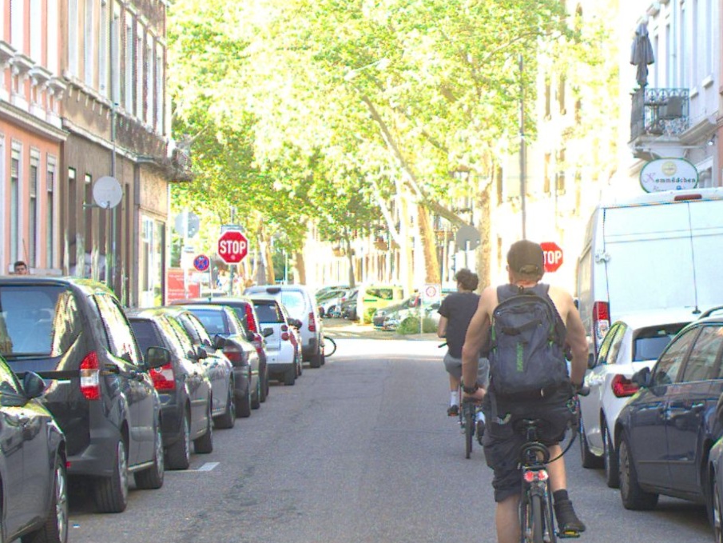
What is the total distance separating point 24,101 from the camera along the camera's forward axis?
41103mm

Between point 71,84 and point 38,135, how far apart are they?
12.1ft

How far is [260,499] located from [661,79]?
158 ft

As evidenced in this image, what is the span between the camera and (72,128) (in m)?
46.9

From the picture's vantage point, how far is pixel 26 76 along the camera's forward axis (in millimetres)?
42338

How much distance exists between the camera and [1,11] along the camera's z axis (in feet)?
131

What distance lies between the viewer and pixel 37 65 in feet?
142

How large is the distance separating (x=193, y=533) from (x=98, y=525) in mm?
1157

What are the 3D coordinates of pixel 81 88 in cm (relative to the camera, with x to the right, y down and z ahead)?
(-498, -323, 4890)

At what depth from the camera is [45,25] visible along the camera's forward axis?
147 ft

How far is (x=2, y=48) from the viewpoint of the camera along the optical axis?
40.0m

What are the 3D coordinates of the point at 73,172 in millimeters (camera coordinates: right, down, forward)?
(-5014, -1709, 47779)

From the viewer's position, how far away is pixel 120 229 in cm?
5533

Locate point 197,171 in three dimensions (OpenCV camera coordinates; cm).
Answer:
(-412, -250, 6905)

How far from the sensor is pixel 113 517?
63.9 feet

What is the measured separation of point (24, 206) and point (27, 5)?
3.09 meters
